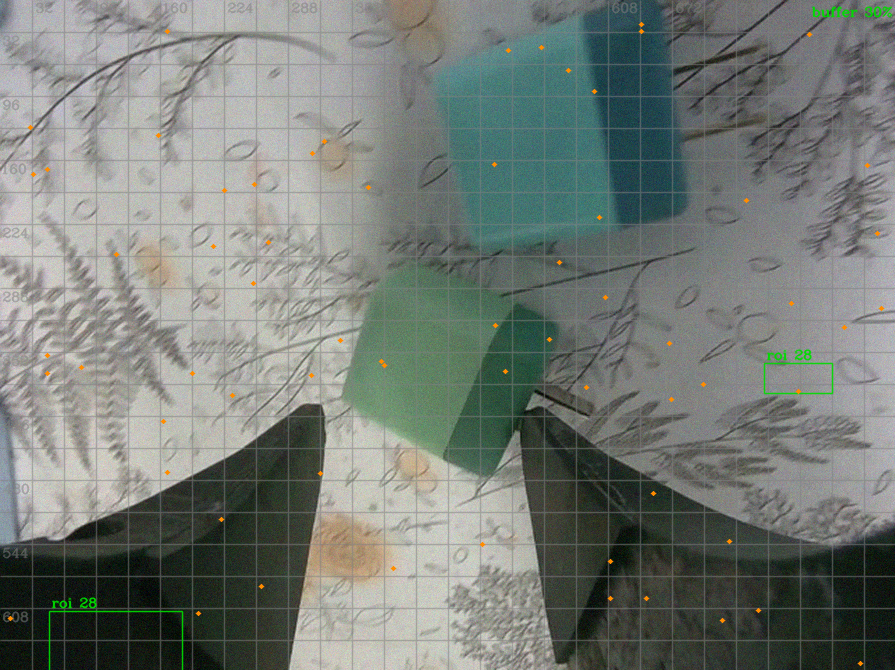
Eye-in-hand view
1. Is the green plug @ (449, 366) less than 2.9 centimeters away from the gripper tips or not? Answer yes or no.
Yes
